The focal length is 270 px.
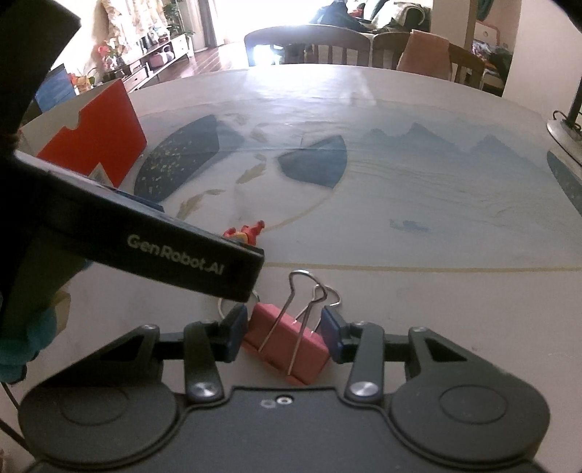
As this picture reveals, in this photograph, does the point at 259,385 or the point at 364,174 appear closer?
the point at 259,385

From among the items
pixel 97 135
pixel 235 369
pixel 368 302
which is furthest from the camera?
pixel 97 135

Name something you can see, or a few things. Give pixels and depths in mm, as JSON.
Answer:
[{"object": "red box", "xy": [98, 146], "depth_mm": 228}, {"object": "toy", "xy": [247, 233], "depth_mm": 196}, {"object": "red binder clip", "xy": [287, 346], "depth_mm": 132}]

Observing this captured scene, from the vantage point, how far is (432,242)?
197 millimetres

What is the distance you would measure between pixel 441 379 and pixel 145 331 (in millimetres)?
93

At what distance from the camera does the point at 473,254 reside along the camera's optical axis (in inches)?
7.34

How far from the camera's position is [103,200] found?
0.219 ft

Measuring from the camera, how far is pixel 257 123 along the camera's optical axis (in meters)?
0.32

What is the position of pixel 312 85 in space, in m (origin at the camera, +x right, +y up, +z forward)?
(0.042, 0.268, 0.385)

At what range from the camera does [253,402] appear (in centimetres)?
5.3

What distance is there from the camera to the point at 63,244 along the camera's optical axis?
63mm

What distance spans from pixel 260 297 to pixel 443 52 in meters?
1.04

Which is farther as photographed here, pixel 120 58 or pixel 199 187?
pixel 120 58

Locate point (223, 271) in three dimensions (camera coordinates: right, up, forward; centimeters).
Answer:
(-2.3, -0.8, 9.5)

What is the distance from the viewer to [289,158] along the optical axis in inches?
10.59

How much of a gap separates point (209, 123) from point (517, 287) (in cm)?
39.8

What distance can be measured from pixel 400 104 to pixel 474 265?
28.1cm

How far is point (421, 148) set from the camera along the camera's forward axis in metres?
0.27
